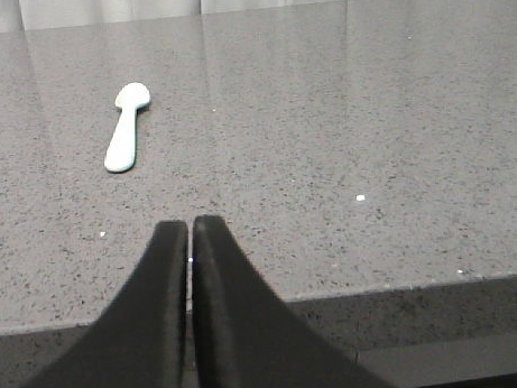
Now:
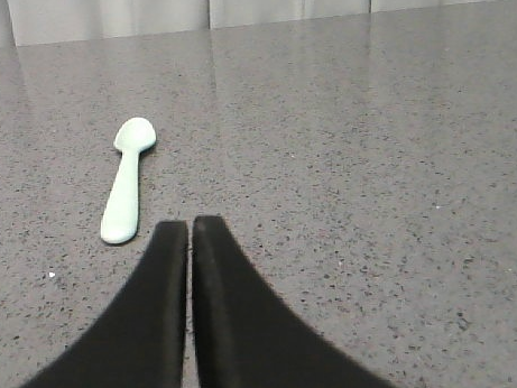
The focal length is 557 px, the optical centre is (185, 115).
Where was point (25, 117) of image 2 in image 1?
[37, 86]
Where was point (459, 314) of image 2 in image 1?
[379, 209]
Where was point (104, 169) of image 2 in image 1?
[107, 123]
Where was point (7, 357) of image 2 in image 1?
[35, 242]
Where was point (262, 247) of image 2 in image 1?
[234, 172]
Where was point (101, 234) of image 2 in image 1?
[105, 166]
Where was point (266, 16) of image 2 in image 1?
[252, 3]
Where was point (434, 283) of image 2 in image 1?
[364, 191]
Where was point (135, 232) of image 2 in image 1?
[132, 164]
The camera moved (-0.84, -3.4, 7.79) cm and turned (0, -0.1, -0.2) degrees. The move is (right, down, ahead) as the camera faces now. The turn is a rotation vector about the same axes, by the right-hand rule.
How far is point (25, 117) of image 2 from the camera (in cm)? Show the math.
Match in image 1: (37, 86)
Lens distortion: small
Without the rotation = (37, 86) rotated by (0, 0.1, 0.2) degrees = (38, 85)
Shift in y = 85 - 117 = -32 px
Pixels from centre = 85 - 115 = -30 px
Depth = (focal length * move down - pixels from centre * move ahead) / shift = (557 * (-3.4) - (-30) * 7.79) / (-32) = (-1893.8 - (-233.7)) / (-32) = -1660.1 / (-32) = 51.9 cm
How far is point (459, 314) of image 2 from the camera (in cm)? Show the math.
Match in image 1: (379, 209)
Lens distortion: small
Without the rotation = (379, 209) rotated by (0, 0.1, 0.2) degrees = (380, 210)
Shift in y = 210 - 314 = -104 px
Pixels from centre = 210 - 115 = 95 px
Depth = (focal length * move down - pixels from centre * move ahead) / shift = (557 * (-3.4) - 95 * 7.79) / (-104) = (-1893.8 - 740.05) / (-104) = -2633.85 / (-104) = 25.3 cm
